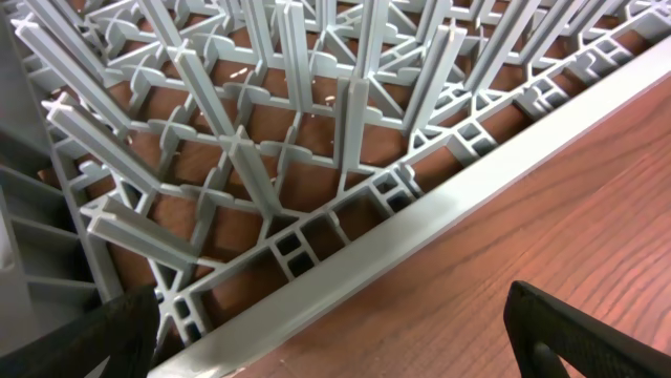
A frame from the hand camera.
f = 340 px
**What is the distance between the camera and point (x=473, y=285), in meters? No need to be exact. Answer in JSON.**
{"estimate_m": 0.20}

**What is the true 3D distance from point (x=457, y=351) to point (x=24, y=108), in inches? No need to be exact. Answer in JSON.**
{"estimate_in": 12}

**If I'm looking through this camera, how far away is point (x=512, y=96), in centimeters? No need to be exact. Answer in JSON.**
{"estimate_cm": 23}

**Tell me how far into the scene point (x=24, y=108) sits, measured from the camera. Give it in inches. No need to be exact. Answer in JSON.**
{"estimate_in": 9}

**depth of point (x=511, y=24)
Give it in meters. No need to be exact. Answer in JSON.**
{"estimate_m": 0.18}

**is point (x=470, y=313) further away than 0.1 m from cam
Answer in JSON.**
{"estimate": true}

